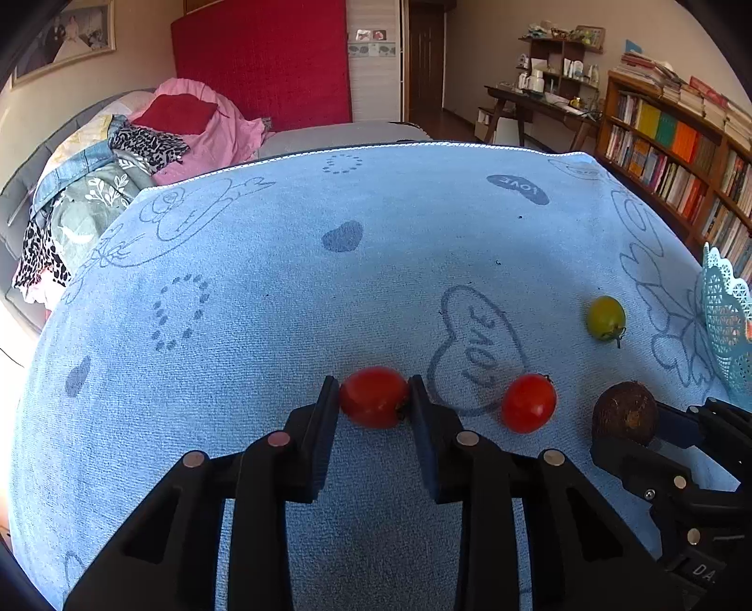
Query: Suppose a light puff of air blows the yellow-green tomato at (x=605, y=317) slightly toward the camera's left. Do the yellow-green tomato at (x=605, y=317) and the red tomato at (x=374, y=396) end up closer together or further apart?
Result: closer together
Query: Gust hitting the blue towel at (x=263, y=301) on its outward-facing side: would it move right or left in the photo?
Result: right
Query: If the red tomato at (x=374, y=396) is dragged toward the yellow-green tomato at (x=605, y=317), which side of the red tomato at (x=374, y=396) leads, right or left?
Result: right
